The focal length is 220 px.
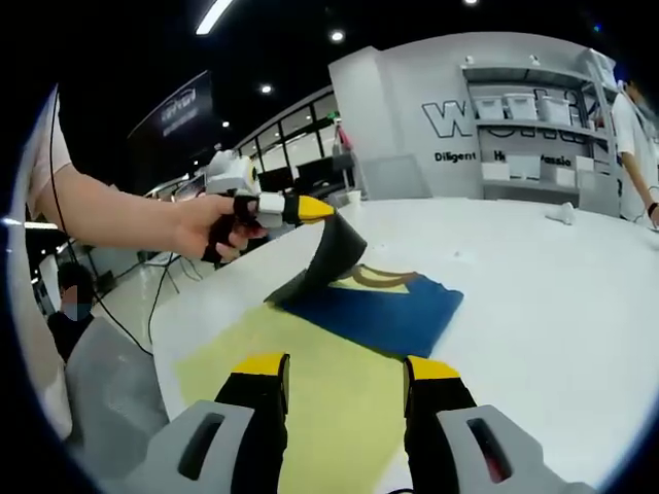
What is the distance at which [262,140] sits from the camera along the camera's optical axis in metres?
4.446

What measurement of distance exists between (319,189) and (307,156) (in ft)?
6.041

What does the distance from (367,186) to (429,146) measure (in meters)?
1.598

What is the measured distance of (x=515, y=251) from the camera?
38.9cm

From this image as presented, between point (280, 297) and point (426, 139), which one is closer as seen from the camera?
point (280, 297)

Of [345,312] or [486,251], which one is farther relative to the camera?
[486,251]

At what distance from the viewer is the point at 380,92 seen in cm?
201.3

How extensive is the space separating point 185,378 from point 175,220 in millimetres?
258

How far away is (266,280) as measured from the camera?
21.25 inches

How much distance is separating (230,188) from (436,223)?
60.4cm

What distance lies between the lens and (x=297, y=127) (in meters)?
3.763

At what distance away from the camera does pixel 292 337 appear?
1.067 feet

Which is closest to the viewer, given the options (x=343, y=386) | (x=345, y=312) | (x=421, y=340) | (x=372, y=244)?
(x=343, y=386)

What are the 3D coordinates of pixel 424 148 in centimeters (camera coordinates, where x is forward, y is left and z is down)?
(225.5, -99.2, -131.2)

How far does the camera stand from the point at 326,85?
2794mm

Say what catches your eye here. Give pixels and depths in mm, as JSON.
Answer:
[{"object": "garment", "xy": [380, 304], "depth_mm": 354}]

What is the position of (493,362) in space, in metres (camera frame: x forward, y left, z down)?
(0.192, -0.181, 0.125)

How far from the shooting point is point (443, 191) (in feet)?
7.742
